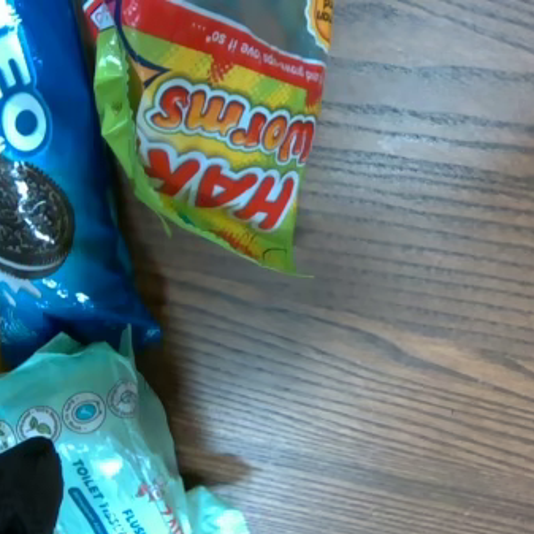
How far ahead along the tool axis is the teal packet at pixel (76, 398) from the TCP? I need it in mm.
71 mm.
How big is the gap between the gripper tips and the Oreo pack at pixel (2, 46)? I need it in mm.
153 mm.
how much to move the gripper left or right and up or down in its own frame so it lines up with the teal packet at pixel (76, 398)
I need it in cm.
Left by 8.5 cm / down by 4.1 cm.
